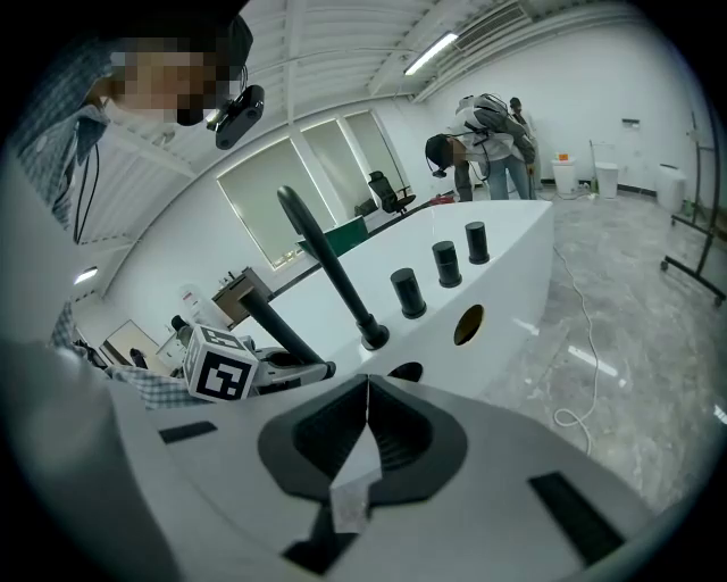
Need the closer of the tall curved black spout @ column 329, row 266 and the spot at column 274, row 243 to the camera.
The tall curved black spout @ column 329, row 266

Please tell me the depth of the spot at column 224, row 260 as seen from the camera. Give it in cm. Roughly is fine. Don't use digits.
Two hundred sixty-five centimetres

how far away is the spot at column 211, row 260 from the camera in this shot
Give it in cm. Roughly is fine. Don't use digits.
Two hundred fifty-four centimetres

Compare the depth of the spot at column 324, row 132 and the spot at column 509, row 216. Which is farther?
The spot at column 324, row 132

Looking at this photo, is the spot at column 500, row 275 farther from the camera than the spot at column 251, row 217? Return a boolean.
False

